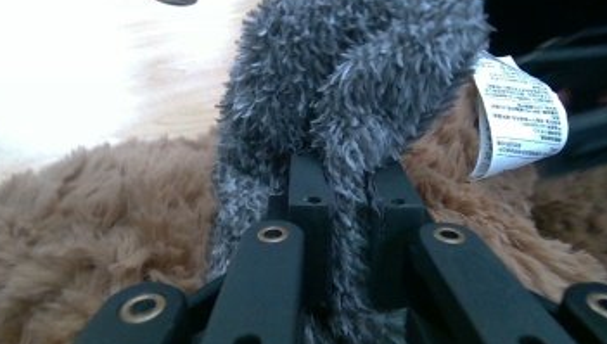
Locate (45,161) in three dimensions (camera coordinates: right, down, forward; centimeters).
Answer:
(-15.4, -0.6, 22.9)

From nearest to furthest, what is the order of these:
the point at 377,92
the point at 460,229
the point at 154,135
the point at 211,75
the point at 460,229, the point at 377,92, the point at 154,135, the point at 211,75

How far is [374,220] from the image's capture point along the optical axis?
0.290ft

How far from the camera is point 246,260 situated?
6.9cm

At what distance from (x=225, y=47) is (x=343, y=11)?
28.9 cm

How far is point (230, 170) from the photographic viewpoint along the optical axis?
0.395 feet

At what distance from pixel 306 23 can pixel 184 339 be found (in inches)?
3.47

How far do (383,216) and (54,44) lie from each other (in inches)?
13.38

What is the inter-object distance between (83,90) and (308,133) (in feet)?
0.791

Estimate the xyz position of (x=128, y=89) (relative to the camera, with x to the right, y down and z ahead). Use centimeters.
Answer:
(-13.4, -6.4, 29.5)

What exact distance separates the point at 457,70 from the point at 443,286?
6.3 cm

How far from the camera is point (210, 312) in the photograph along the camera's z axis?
0.072 metres

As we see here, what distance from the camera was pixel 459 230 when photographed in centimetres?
7.8

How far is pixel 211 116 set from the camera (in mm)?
293

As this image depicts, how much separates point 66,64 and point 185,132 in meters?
0.116

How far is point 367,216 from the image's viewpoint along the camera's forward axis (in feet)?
0.304

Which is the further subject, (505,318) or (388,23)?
(388,23)

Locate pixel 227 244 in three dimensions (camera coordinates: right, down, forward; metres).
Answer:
(-0.021, 0.020, 0.105)

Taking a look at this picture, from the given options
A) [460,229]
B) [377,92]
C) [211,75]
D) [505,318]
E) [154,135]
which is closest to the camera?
[505,318]

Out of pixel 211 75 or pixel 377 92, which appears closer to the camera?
pixel 377 92

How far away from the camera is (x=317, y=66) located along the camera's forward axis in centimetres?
10.9

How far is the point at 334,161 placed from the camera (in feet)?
0.317

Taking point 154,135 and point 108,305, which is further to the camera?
point 154,135
